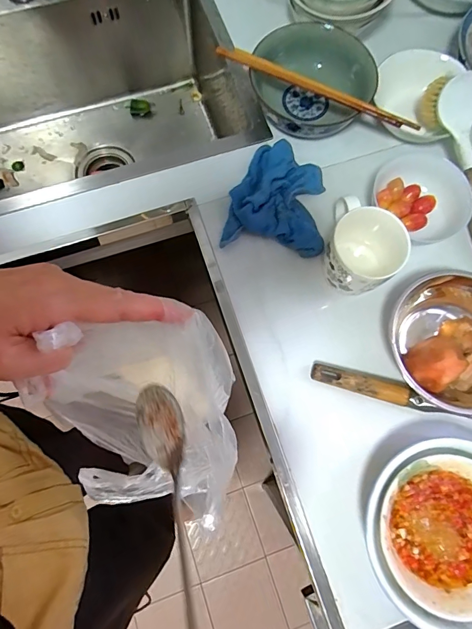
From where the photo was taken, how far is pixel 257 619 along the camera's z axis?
3.735 ft

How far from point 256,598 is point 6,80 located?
138.6 centimetres

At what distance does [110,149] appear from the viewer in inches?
29.12

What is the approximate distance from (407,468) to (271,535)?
94.5 centimetres

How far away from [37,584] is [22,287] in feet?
0.92

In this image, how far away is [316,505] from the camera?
431 mm

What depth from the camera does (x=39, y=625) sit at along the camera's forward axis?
32.3 centimetres

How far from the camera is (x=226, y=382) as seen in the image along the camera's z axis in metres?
0.38

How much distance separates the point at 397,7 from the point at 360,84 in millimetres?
226

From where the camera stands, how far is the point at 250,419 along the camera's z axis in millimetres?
1252

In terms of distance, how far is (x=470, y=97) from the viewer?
0.46m

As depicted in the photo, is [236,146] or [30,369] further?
[236,146]

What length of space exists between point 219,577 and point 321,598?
891mm

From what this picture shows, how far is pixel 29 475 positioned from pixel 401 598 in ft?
1.22

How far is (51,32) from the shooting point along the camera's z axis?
0.61 metres

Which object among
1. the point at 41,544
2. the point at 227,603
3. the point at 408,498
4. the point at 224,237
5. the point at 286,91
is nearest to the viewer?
the point at 41,544

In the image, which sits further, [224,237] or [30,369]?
[224,237]

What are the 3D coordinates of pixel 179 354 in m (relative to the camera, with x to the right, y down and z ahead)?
(-0.042, 0.029, 0.288)

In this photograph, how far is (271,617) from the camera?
1135mm

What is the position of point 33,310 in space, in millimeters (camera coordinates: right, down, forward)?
(-106, -2, 207)

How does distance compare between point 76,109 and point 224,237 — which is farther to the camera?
point 76,109

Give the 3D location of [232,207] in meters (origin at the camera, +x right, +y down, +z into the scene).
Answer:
(-0.005, -0.133, 0.488)

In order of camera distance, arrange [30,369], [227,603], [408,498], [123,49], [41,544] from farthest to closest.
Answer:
[227,603] → [123,49] → [408,498] → [41,544] → [30,369]
